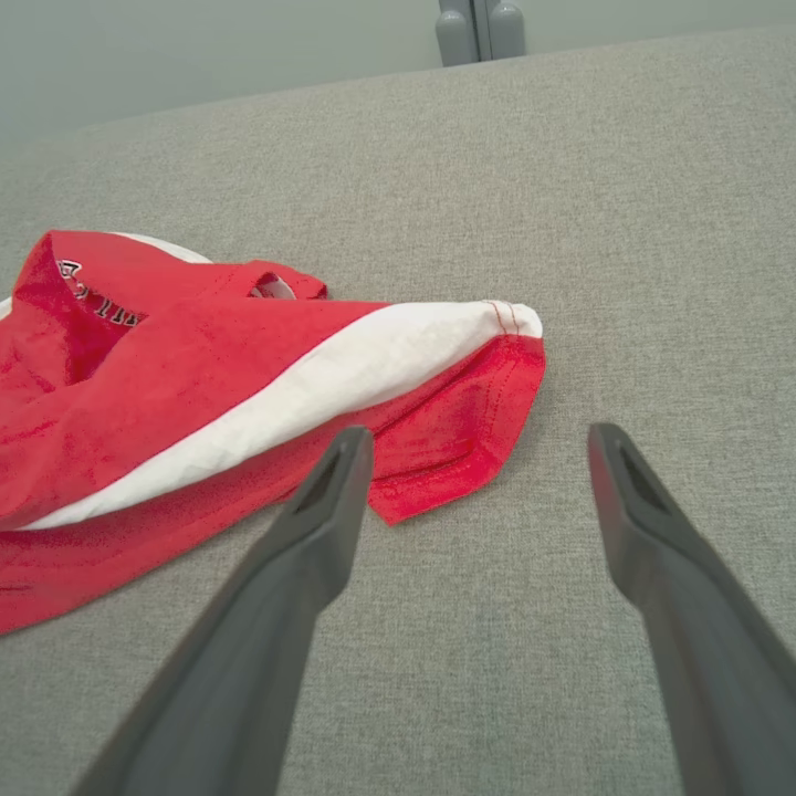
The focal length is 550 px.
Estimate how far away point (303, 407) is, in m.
0.200
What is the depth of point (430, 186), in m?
0.309
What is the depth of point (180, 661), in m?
0.061
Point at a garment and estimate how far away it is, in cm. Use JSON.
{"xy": [69, 438], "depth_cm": 19.7}
